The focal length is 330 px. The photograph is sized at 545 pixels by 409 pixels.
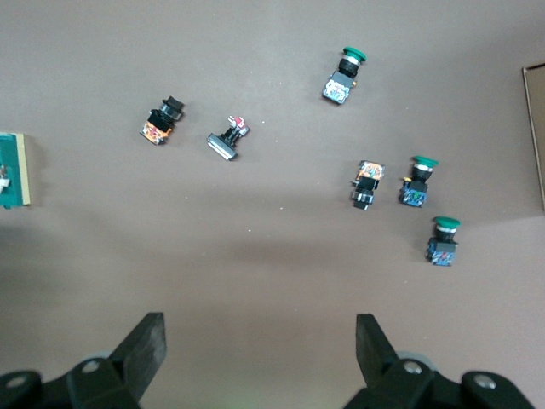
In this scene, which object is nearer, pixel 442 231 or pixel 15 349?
pixel 442 231

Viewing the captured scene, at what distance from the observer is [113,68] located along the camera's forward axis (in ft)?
1.726

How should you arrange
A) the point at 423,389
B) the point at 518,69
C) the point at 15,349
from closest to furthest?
1. the point at 423,389
2. the point at 518,69
3. the point at 15,349

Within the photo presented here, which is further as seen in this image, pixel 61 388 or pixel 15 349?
pixel 15 349

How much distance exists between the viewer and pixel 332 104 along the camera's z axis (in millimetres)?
526

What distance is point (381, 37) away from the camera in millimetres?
504

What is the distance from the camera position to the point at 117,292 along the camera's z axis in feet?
1.988

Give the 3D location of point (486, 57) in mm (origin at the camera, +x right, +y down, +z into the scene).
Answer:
(328, -229, 504)

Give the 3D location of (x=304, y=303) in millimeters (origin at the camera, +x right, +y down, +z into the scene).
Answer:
(54, 178, 597)

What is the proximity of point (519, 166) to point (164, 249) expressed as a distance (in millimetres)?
615

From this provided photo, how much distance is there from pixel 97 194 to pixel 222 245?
235 mm

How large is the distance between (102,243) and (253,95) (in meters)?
0.373

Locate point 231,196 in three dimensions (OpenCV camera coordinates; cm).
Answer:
(-7.4, -1.6, 56.2)

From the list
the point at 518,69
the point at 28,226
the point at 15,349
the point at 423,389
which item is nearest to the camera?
the point at 423,389

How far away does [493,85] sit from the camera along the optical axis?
0.512 metres

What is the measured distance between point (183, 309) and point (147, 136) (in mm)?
316

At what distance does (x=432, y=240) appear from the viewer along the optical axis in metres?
0.557

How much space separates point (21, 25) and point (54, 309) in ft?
1.617

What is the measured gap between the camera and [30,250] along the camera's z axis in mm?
595

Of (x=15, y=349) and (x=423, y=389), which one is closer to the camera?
(x=423, y=389)

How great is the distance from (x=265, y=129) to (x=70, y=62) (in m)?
0.332

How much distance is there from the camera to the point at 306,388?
2.079 feet

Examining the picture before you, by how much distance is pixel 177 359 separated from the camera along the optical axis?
2.066 ft
